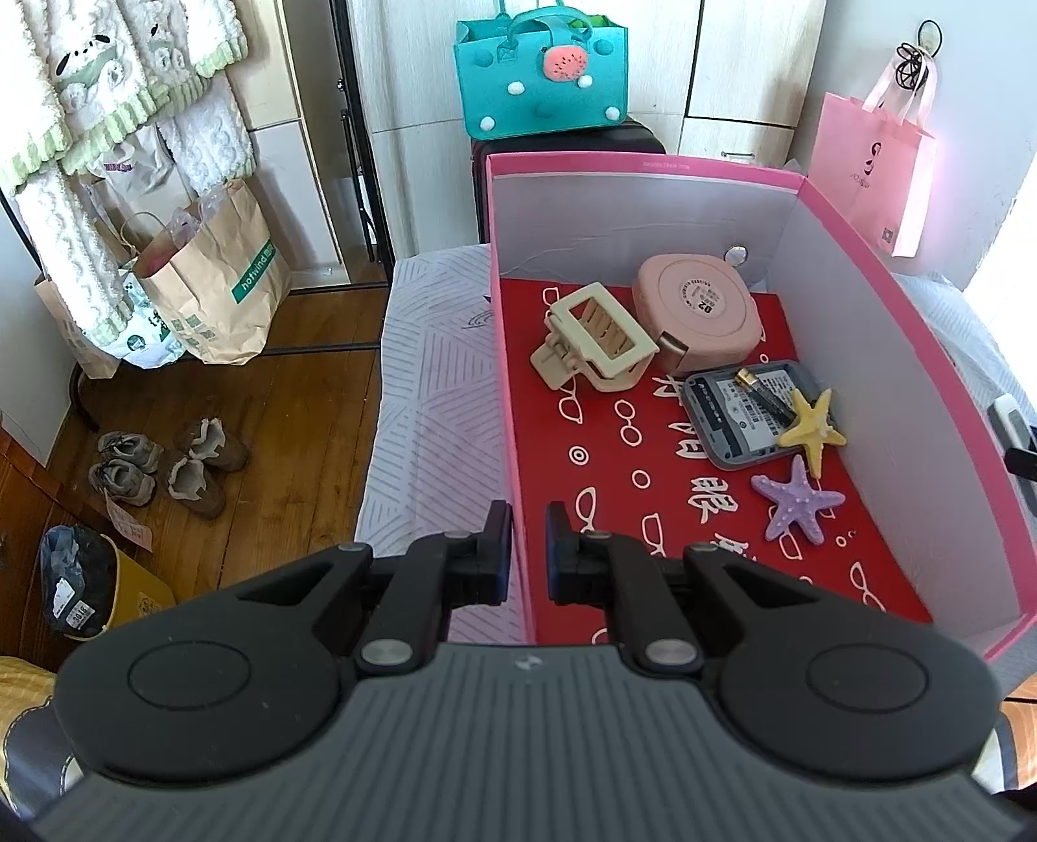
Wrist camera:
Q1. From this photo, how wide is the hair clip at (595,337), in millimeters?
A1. 56

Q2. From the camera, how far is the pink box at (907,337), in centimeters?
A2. 18.3

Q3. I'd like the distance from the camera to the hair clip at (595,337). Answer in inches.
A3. 9.7

